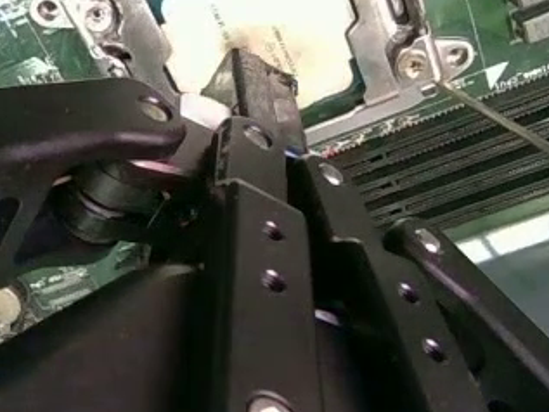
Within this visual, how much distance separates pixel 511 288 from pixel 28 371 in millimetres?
178

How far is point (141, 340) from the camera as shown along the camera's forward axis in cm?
7.6

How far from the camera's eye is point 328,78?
0.596 feet

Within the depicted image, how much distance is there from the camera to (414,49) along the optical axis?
18.3 cm

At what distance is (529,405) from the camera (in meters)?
0.104

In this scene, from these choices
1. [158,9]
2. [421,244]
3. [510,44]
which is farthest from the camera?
[510,44]

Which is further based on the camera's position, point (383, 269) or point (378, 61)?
point (378, 61)

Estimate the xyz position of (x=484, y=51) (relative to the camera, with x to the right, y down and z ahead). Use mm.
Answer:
(57, -43, 191)

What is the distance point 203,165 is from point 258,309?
43 millimetres

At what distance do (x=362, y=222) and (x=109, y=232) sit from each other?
0.041m

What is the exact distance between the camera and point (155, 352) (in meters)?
0.076

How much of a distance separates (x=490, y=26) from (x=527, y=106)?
0.026 meters

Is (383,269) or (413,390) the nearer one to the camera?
(413,390)

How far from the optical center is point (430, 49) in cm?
18.4

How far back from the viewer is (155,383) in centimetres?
7.2

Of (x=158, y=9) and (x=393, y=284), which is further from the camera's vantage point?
(x=158, y=9)

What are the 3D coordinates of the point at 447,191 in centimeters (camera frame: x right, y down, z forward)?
(5.2, -0.5, 21.5)

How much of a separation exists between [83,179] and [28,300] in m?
0.140

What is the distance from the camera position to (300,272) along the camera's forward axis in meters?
0.091

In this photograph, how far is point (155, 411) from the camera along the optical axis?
0.069m

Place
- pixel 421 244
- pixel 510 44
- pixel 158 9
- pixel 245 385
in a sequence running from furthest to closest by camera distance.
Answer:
pixel 510 44 > pixel 158 9 > pixel 421 244 > pixel 245 385

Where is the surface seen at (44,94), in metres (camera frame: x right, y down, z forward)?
(-0.034, -0.016, 0.097)

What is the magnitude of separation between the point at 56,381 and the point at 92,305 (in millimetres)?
13
